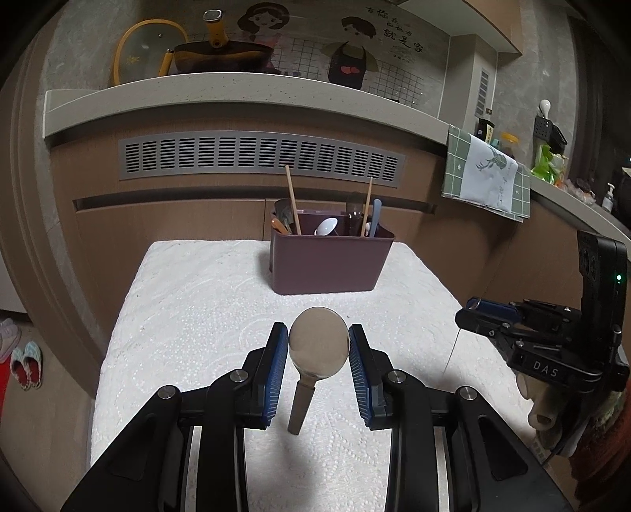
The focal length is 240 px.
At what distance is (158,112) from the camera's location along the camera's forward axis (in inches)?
11.45

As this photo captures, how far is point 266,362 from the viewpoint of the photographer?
0.087m

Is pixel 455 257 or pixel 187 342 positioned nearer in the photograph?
pixel 187 342

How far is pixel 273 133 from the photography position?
383 millimetres

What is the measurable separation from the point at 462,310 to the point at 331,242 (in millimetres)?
200

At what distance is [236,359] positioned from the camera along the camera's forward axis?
25.9cm

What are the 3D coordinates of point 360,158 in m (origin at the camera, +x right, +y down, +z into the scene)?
(0.090, -0.220, 0.455)

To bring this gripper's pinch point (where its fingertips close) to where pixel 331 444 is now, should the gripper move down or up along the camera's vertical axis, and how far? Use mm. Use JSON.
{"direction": "down", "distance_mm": 140}

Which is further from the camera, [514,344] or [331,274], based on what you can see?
[331,274]

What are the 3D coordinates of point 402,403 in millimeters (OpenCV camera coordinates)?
(27, 43, 65)

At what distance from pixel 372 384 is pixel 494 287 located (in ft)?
3.214

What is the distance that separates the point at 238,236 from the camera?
0.478 meters

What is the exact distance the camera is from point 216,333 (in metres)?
0.282

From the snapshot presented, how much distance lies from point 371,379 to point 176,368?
24.5cm

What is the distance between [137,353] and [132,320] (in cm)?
5.9

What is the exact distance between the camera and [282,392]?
23.5cm

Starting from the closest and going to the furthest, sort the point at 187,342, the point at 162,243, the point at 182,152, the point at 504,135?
the point at 187,342 → the point at 182,152 → the point at 162,243 → the point at 504,135

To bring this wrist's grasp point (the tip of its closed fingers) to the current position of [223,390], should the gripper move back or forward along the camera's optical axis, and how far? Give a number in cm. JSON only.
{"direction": "back", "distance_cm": 6.1}

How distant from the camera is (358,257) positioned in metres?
0.363

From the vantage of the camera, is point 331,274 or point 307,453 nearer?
point 307,453

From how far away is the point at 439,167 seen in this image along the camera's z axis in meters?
0.513

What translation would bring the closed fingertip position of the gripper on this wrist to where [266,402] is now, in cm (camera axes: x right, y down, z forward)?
(-1.6, 1.0, -6.0)

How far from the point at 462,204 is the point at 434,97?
0.763m

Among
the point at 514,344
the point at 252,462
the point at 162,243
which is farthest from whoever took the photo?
the point at 162,243

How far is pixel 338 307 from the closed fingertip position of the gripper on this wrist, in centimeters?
24.0

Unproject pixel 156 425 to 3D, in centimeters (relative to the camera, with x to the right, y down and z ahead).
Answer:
(-4.7, 4.7, 4.8)

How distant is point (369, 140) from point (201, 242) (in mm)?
396
